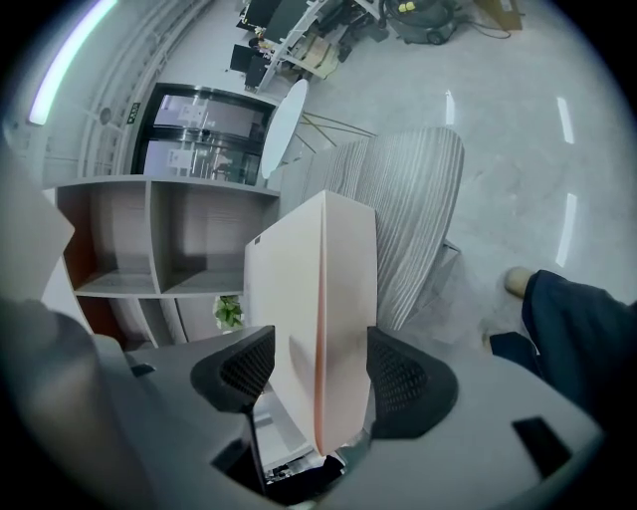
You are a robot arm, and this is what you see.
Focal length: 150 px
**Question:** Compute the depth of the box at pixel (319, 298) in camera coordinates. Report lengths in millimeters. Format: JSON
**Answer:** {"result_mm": 86}

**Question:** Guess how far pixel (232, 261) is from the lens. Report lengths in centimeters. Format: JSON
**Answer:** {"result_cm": 43.6}

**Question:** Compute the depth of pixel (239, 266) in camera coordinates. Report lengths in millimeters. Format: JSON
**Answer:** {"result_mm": 453}

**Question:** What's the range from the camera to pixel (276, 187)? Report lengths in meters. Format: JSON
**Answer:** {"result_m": 0.341}

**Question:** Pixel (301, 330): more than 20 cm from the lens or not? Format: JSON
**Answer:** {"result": false}

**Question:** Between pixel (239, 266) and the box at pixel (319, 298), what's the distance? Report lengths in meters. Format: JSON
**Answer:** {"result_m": 0.450}

